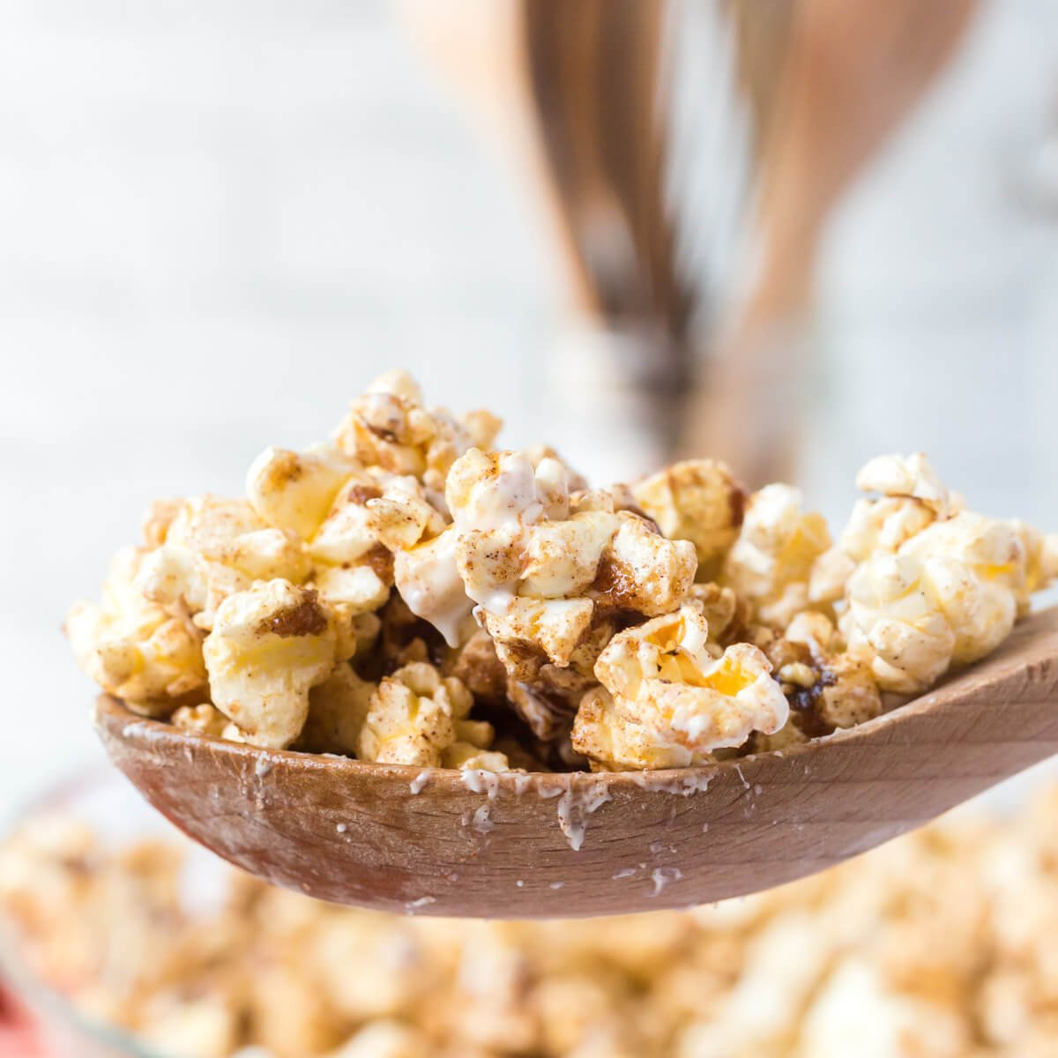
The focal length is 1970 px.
the popcorn at (554, 555) real width	0.025 m
the popcorn at (554, 555) z distance from camera	0.196 m
distance camera to the caramel-coated popcorn at (677, 695)	0.192 m
point-to-point distance the popcorn at (554, 555)–the caramel-coated popcorn at (677, 695)	0.019 m
